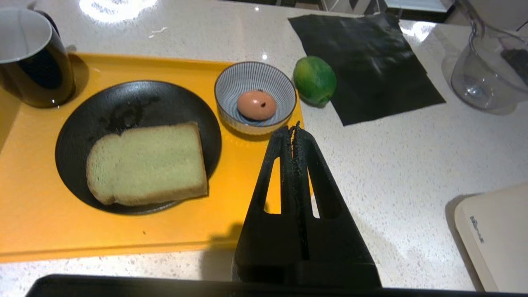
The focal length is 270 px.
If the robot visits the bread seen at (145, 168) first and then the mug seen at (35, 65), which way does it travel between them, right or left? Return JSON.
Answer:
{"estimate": "left"}
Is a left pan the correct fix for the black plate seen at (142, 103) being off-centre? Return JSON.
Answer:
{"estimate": "yes"}
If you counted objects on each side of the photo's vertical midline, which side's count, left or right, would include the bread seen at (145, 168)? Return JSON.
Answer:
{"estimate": "left"}
